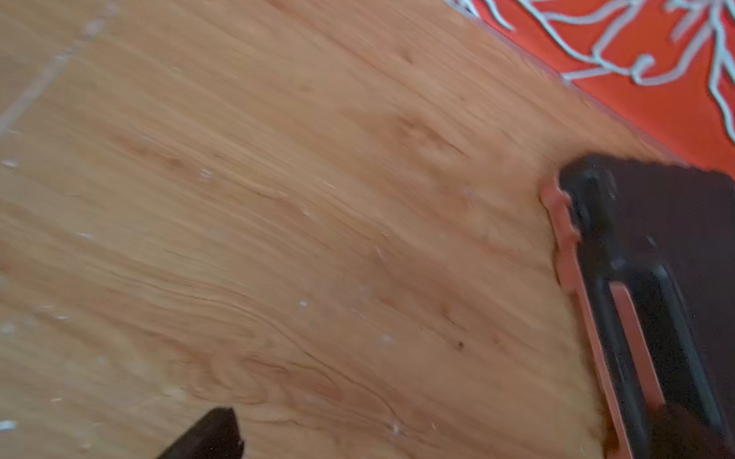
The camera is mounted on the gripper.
the black tool case at (734,313) camera depth	288mm.
range to the point at (641,454)	245mm.
more distant of the point at (50,339) / the point at (548,222)	The point at (548,222).
which nearer the point at (125,414) or the point at (374,191)	The point at (125,414).
depth reading for the point at (437,422)	263mm.
lens-to-point at (263,265) distance	272mm.
the black tool case at (734,313) / the point at (125,414) distance	384mm.
true distance the point at (437,422) to the point at (374,191)	143mm.
